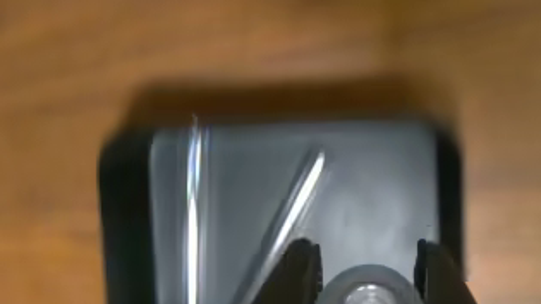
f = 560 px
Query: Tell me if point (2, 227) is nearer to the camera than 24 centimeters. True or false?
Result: False.
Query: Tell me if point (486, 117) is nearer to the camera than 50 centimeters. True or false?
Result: True.
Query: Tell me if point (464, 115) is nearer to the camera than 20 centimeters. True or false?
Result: False.
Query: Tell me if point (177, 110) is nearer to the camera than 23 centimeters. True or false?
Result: False.
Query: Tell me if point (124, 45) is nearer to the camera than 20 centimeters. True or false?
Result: False.
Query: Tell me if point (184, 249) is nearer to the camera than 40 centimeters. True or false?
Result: True.
